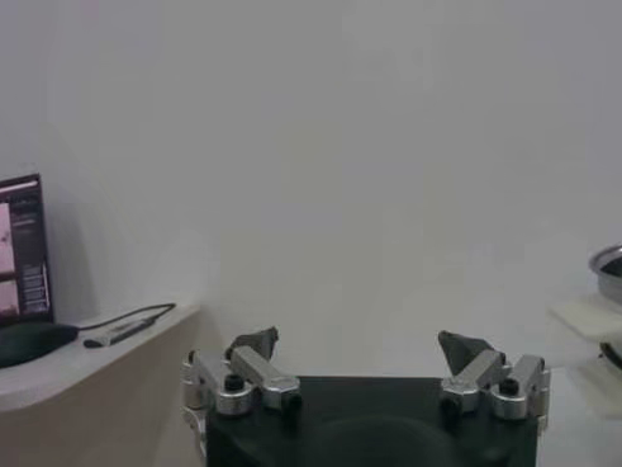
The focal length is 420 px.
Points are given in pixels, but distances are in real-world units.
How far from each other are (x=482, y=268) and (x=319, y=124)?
344 mm

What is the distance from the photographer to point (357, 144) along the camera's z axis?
2.175 feet

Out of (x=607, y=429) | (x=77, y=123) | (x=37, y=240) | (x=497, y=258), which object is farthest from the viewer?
(x=77, y=123)

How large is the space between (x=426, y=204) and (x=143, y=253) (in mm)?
487

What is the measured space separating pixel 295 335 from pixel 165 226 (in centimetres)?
29.0

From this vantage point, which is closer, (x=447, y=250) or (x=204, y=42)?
(x=447, y=250)

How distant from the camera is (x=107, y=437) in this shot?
0.786m

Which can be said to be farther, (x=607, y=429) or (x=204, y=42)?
(x=204, y=42)

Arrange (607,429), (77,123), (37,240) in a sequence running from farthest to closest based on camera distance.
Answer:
(77,123) > (37,240) > (607,429)

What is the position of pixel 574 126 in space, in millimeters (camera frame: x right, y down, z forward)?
(401, -163, 600)

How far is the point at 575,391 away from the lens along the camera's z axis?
55.3 centimetres

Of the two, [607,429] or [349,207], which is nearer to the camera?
[607,429]

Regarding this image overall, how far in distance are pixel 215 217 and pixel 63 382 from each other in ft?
1.154

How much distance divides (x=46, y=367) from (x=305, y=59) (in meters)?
0.545

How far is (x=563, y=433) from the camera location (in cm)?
47.9

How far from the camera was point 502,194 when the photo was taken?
625 millimetres

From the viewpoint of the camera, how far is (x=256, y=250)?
2.313 feet

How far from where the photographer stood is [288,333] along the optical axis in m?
0.705

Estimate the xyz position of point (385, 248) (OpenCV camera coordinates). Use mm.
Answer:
(121, 23, 664)

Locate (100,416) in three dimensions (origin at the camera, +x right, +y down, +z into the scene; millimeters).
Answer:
(-382, 334, 785)

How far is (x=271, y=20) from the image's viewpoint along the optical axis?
68.0 cm

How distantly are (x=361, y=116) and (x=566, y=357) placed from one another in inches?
19.69

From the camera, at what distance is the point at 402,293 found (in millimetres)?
664
